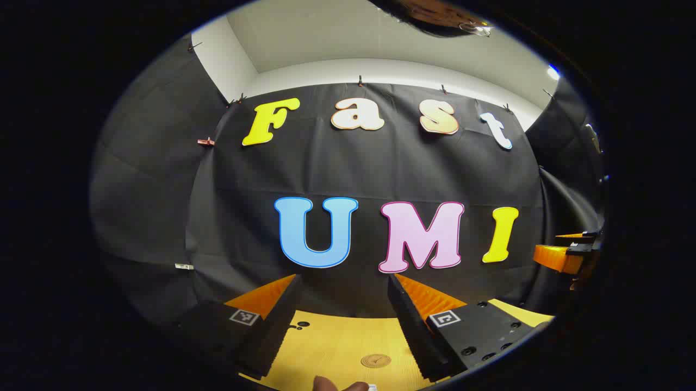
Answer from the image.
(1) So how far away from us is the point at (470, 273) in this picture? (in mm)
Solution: 577
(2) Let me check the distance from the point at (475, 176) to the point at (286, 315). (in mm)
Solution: 813
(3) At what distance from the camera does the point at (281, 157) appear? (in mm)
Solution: 712
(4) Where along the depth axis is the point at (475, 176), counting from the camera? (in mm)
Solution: 602
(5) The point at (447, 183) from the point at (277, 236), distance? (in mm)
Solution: 739
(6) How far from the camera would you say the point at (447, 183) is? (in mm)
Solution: 628
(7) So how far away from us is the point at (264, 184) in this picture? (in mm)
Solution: 688
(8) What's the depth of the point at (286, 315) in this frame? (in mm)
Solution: 92
